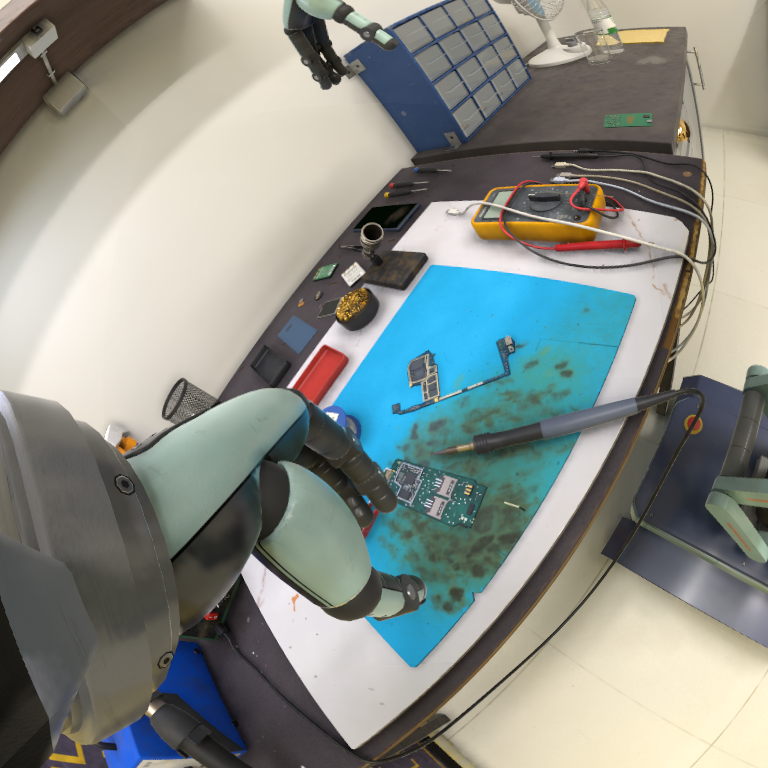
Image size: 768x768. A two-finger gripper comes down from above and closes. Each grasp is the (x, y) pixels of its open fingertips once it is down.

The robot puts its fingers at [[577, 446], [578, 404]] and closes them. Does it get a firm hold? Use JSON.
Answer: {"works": true}

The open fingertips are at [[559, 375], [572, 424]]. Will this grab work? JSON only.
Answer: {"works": false, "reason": "finger_hits_object"}

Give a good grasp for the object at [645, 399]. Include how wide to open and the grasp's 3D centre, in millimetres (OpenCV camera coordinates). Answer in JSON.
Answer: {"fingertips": [[558, 407], [566, 450]], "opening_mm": 37, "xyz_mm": [135, 34, 246]}

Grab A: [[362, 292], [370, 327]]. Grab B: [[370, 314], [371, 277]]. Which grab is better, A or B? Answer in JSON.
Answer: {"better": "A", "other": "finger_hits_object"}

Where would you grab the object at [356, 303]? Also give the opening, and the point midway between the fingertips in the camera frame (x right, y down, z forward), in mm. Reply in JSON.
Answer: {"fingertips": [[339, 334], [382, 290]], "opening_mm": 83, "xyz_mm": [-31, -96, 473]}

